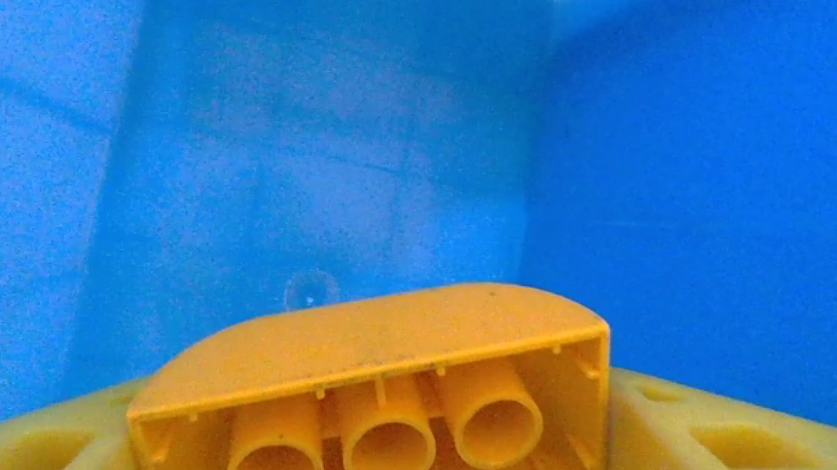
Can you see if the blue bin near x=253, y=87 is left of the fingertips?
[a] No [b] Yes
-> [b] Yes
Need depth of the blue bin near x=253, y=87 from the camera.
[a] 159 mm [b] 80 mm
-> [a] 159 mm
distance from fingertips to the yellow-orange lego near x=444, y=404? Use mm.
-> 15 mm
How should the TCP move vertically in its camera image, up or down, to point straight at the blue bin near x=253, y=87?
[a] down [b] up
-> [b] up
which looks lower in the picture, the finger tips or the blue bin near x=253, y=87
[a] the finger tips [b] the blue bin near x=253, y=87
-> [a] the finger tips
